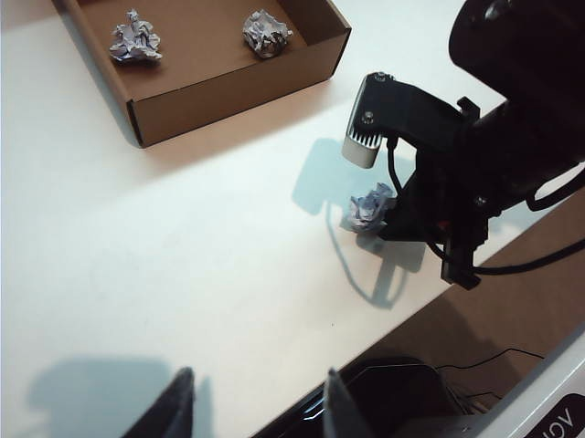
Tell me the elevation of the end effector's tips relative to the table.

The drop is 23.1 cm.

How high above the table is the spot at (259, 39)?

It's 2.2 cm up.

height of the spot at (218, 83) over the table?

It's 5.4 cm up.

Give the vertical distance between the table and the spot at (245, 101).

It's 1.6 cm up.

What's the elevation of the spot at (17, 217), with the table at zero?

It's 0.0 cm up.

